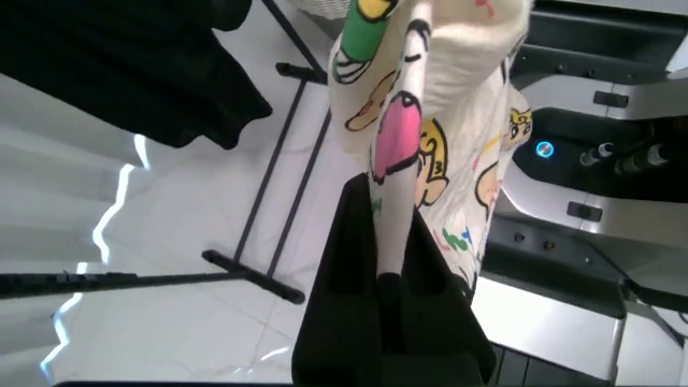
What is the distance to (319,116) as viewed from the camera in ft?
3.96

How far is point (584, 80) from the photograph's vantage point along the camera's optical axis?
31.6 centimetres

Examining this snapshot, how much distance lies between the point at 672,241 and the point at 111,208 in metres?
1.62

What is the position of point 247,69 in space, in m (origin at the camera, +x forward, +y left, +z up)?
(1.328, 0.350, 0.482)

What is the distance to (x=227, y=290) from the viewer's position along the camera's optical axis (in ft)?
3.86

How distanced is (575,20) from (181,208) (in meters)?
1.28

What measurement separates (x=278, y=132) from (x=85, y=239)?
868 millimetres

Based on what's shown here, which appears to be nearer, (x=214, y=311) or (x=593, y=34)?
(x=593, y=34)

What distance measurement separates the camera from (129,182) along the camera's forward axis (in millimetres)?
1370

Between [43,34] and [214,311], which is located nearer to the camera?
[43,34]

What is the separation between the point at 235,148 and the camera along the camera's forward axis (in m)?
1.27

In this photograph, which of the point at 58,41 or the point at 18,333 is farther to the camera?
the point at 18,333

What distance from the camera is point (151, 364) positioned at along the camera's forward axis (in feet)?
3.92

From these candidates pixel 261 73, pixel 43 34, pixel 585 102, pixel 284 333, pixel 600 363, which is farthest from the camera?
pixel 261 73

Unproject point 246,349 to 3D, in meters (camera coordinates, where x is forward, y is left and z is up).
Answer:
(1.115, 0.297, -0.495)

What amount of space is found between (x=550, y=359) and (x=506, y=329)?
0.125 feet

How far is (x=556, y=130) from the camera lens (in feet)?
1.06

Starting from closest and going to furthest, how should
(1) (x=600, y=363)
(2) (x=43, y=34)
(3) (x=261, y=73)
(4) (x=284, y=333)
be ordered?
(1) (x=600, y=363)
(2) (x=43, y=34)
(4) (x=284, y=333)
(3) (x=261, y=73)

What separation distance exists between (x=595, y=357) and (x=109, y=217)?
61.18 inches

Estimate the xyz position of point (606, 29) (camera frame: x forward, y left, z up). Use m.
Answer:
(0.322, -0.251, 0.156)

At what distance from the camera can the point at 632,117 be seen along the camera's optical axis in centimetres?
30.0

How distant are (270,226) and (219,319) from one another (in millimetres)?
352

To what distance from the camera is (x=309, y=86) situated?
124.0 centimetres
